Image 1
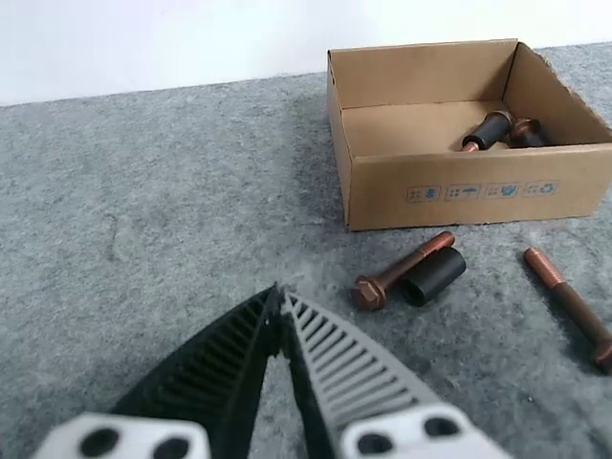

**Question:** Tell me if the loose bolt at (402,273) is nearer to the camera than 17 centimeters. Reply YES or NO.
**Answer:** NO

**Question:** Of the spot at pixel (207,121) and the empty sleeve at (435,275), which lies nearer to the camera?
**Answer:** the empty sleeve at (435,275)

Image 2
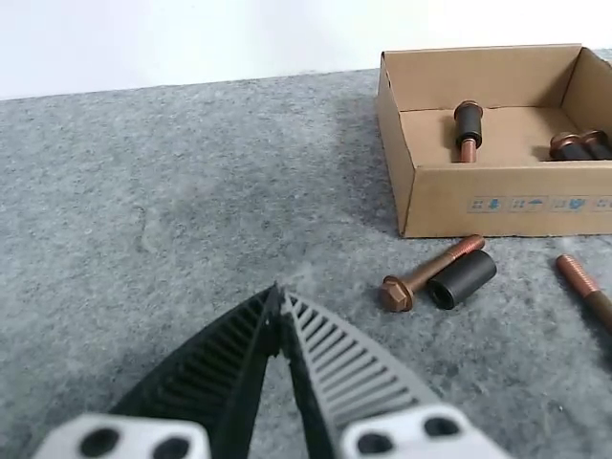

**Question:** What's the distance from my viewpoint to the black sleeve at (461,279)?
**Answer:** 21.7 centimeters

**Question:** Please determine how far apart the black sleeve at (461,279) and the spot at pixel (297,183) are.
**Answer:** 13.3 centimeters

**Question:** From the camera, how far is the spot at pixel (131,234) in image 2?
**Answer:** 27.4 centimeters

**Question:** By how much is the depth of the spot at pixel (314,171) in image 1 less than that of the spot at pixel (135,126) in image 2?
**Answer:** 5.7 centimeters

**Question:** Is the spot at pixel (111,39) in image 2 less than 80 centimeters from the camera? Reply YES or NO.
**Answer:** YES

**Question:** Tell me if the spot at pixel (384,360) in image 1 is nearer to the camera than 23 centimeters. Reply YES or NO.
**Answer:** YES

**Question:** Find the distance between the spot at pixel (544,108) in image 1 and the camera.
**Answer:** 30.7 centimeters

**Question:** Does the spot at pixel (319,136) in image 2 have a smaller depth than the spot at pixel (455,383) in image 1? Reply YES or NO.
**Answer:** NO

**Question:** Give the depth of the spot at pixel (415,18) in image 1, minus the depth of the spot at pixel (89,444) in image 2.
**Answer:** 33.1 centimeters

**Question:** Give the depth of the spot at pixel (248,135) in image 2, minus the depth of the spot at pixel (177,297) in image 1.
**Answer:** 11.3 centimeters

